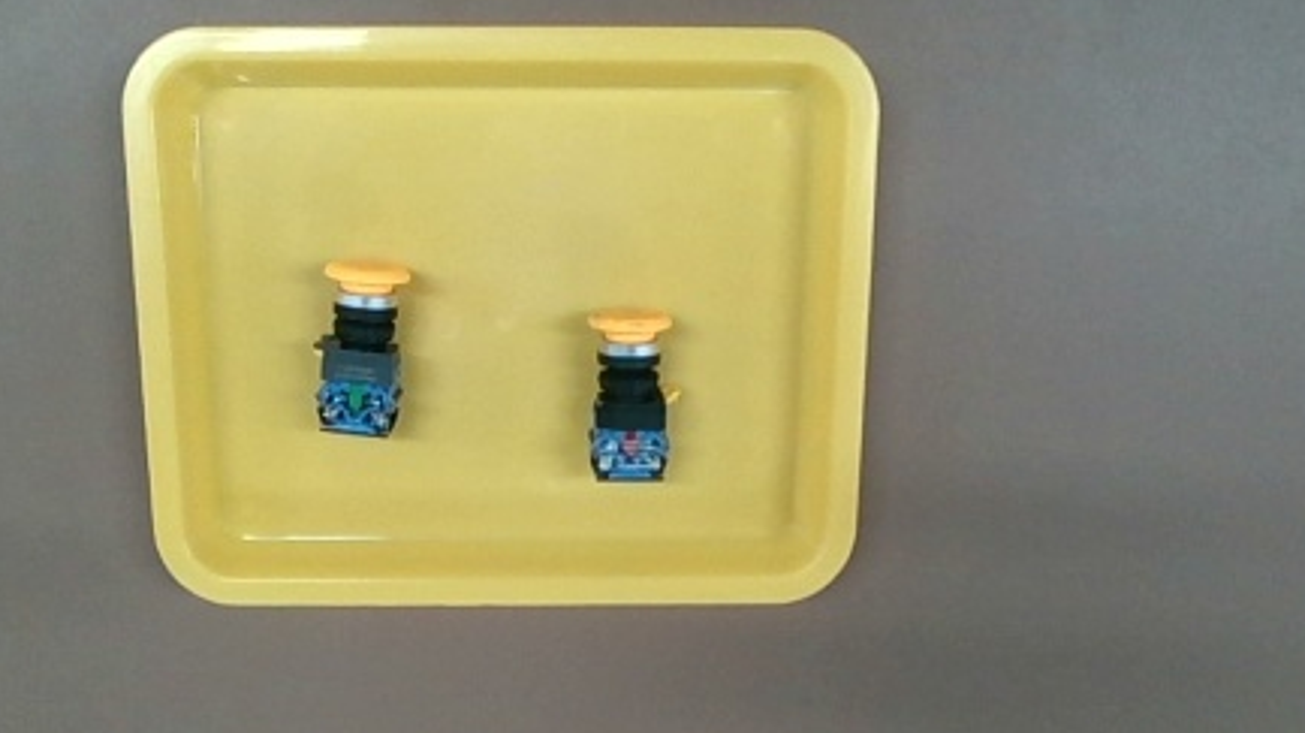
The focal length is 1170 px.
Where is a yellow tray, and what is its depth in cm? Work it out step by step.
Position in the image: (550, 173)
Edges: (140, 315), (866, 315)
Span in pixels = 866 - 140 = 726 px
True span ≈ 33.2 cm
Distance from the camera = focal length × true span / span in pixels = 1170 × 33.2 / 726 = 53.5 cm
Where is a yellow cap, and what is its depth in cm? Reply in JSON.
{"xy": [369, 279], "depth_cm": 52.6}
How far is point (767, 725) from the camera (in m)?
0.602
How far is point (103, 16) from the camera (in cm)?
52.7
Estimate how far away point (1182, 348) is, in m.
0.563
